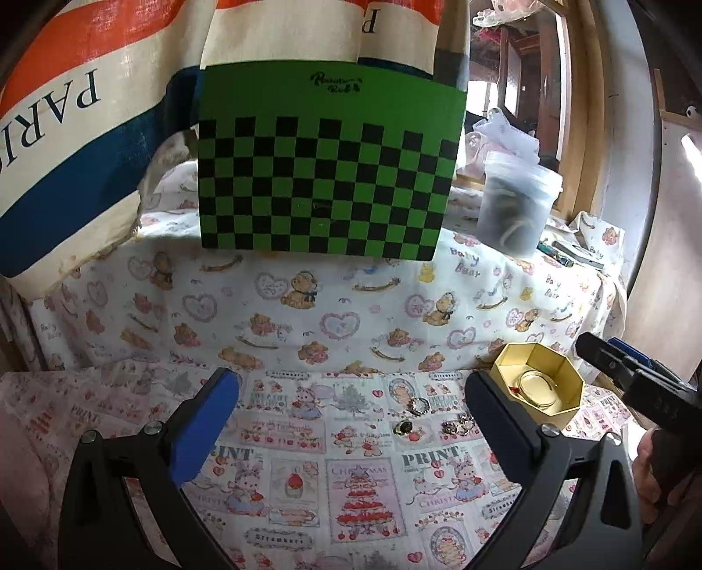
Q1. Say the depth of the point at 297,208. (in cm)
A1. 16.8 centimeters

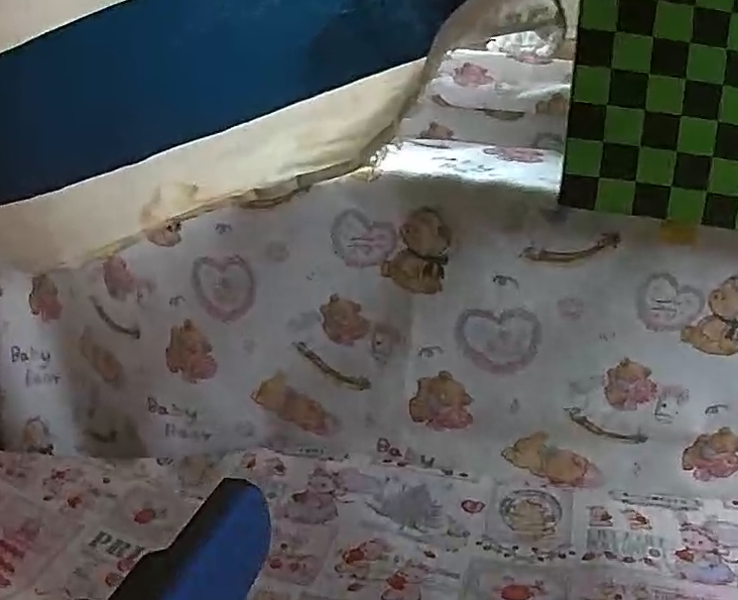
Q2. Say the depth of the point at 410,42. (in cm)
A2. 24.7 centimeters

